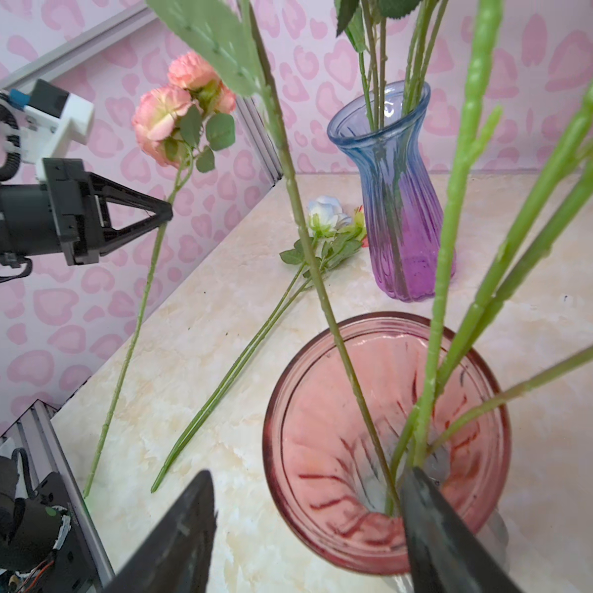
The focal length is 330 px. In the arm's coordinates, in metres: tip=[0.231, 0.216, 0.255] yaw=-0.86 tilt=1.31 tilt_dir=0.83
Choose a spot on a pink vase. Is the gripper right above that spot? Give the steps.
Pink vase: pixel (320, 462)
Going straight down, the gripper lands at: (346, 525)
Gap right in the picture ≈ -0.015 m
Gap up in the picture ≈ 0.030 m
Picture right, in the arm's axes = (cos(yaw), sin(yaw)) = (cos(-0.86), sin(-0.86)) = (0.652, -0.758)
Picture up, in the arm's axes = (-sin(yaw), cos(yaw)) = (0.758, 0.652)
Move = gap right × picture right + gap up × picture up = -0.015 × (0.652, -0.758) + 0.030 × (0.758, 0.652) = (0.013, 0.031) m
Target = tip + move = (0.231, 0.216) + (0.013, 0.031) = (0.244, 0.247) m
Length of the move = √(0.013² + 0.031²) = 0.034 m
Lined up (within 0.02 m)? 0.034 ≥ 0.02, so no
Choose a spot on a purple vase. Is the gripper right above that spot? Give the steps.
Purple vase: pixel (399, 198)
Going straight down, the gripper lands at: (346, 525)
Gap right in the picture ≈ 0.068 m
Gap up in the picture ≈ 0.290 m
Picture right, in the arm's axes = (cos(yaw), sin(yaw)) = (cos(-0.86), sin(-0.86)) = (0.652, -0.758)
Picture up, in the arm's axes = (-sin(yaw), cos(yaw)) = (0.758, 0.652)
Move = gap right × picture right + gap up × picture up = 0.068 × (0.652, -0.758) + 0.290 × (0.758, 0.652) = (0.264, 0.138) m
Target = tip + move = (0.231, 0.216) + (0.264, 0.138) = (0.495, 0.354) m
Length of the move = √(0.264² + 0.138²) = 0.298 m
Lined up (within 0.02 m)? 0.298 ≥ 0.02, so no
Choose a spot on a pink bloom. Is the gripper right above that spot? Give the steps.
Pink bloom: pixel (165, 104)
Going straight down, the gripper lands at: (346, 525)
Gap right in the picture ≈ -0.122 m
Gap up in the picture ≈ 0.336 m
Picture right, in the arm's axes = (cos(yaw), sin(yaw)) = (cos(-0.86), sin(-0.86)) = (0.652, -0.758)
Picture up, in the arm's axes = (-sin(yaw), cos(yaw)) = (0.758, 0.652)
Move = gap right × picture right + gap up × picture up = -0.122 × (0.652, -0.758) + 0.336 × (0.758, 0.652) = (0.175, 0.312) m
Target = tip + move = (0.231, 0.216) + (0.175, 0.312) = (0.406, 0.528) m
Length of the move = √(0.175² + 0.312²) = 0.358 m
Lined up (within 0.02 m)? 0.358 ≥ 0.02, so no
